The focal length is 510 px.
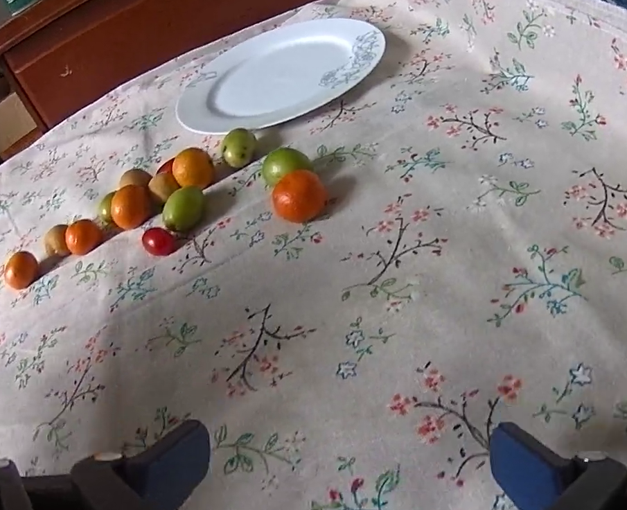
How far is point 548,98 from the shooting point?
334 mm

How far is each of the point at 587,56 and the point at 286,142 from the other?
228mm

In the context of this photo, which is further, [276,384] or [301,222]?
[301,222]

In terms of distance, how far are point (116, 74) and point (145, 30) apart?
6.6 centimetres

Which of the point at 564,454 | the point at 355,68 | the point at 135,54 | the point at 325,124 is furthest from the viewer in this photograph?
the point at 135,54

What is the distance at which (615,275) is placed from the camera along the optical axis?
0.211m

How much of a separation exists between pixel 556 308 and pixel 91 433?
0.804 feet

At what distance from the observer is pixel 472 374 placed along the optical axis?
0.203 m

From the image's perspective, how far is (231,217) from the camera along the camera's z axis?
0.347 meters

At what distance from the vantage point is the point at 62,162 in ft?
1.741

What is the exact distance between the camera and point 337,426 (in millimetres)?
209

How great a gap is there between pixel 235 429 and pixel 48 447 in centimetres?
12.7

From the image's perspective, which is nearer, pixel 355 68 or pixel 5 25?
pixel 355 68

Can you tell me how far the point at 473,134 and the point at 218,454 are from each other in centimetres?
25.2

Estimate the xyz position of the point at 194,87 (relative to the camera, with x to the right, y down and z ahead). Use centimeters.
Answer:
(-12.2, -17.1, 49.8)

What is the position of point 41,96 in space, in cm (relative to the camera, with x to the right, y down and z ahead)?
(-33.7, -20.2, 55.7)

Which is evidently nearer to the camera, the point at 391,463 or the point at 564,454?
the point at 564,454

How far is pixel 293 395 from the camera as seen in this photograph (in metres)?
0.227

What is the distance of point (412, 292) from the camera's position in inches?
9.65

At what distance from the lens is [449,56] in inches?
16.62

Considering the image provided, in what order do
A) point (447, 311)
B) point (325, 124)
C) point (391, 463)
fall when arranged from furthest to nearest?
point (325, 124) → point (447, 311) → point (391, 463)

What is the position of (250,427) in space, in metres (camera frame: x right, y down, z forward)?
(-0.029, 0.077, 0.222)

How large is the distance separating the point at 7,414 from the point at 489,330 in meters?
0.299
